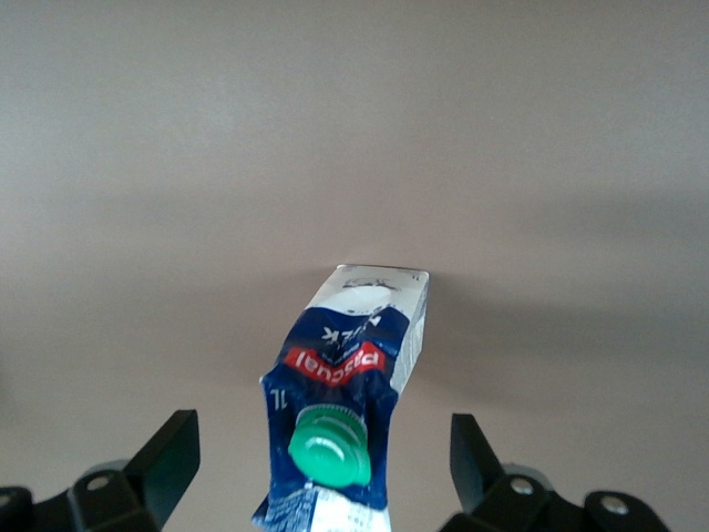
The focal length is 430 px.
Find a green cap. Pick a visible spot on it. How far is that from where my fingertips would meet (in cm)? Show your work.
Where the fingertips would meet: at (329, 423), depth: about 16.4 cm
Green cap: at (328, 442), depth: about 16.3 cm
Forward = object depth - fingertip depth = 16.3 - 16.4 = -0.1 cm
Right of the fingertips: about 0.0 cm
Down from the fingertips: about 0.7 cm
Straight-line distance = sqrt(forward^2 + right^2 + down^2) = sqrt((-0.1)^2 + 0.0^2 + 0.7^2) = 0.7 cm
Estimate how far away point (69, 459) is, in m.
0.478
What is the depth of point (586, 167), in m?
0.296
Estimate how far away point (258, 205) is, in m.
0.352
